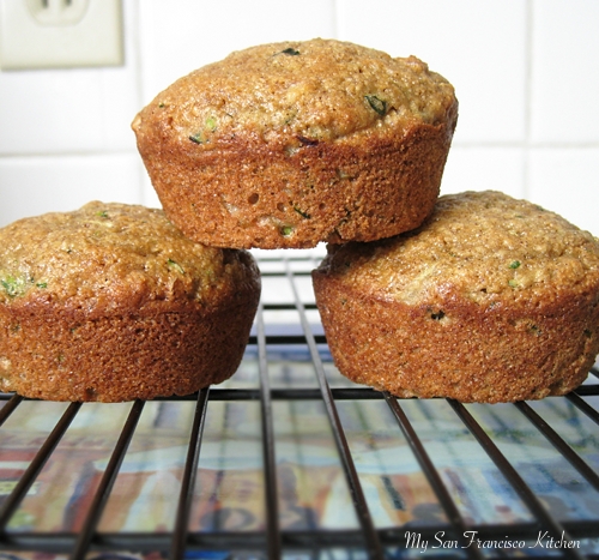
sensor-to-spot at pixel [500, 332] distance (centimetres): 25
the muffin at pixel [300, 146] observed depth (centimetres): 24
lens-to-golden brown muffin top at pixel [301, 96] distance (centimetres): 24
